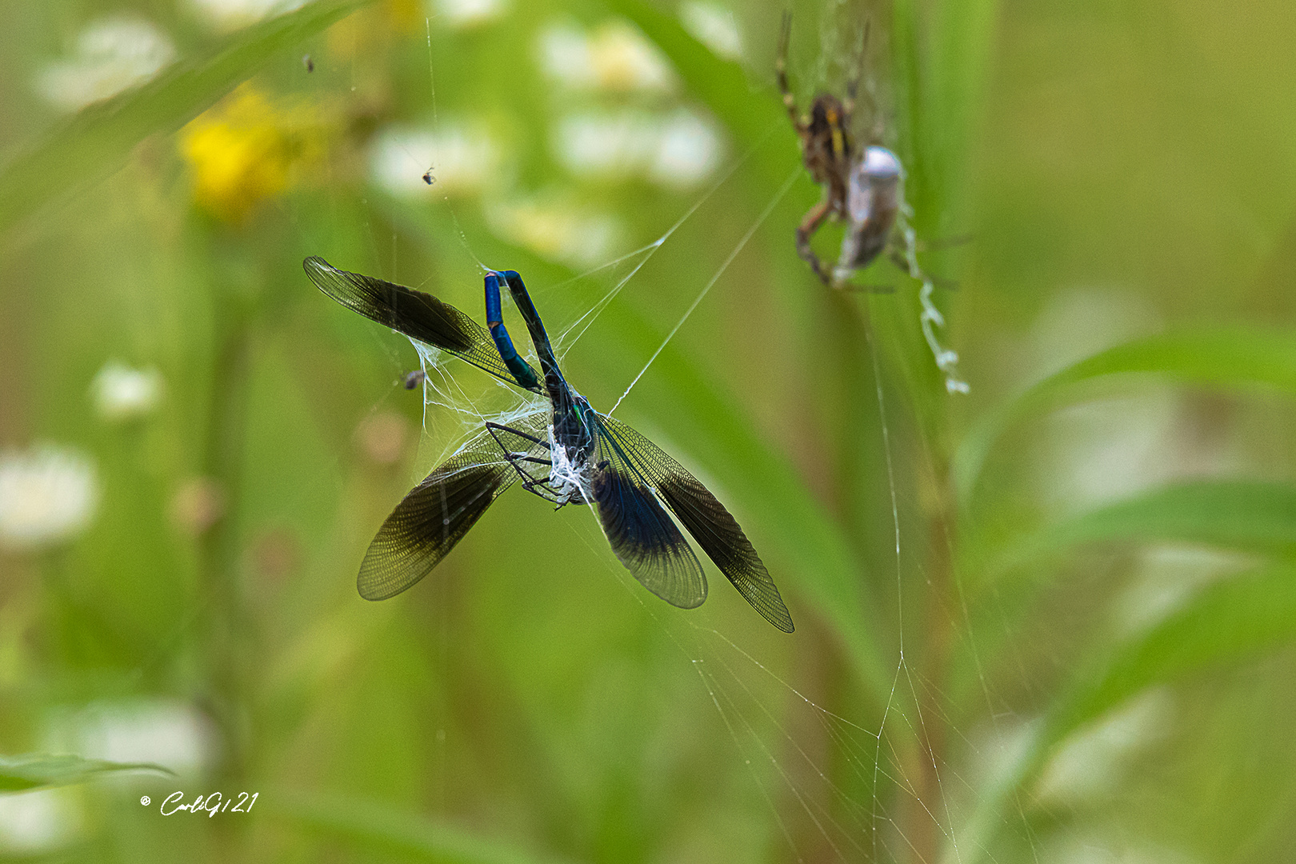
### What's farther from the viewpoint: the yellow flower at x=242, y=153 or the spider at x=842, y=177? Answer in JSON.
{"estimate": "yellow flower"}

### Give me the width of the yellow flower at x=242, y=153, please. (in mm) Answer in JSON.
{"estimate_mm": 20}

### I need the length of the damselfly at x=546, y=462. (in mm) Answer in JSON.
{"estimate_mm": 58}

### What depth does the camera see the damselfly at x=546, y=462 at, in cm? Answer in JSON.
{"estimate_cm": 10.9}

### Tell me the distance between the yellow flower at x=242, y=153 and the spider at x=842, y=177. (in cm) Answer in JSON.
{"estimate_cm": 10.6}

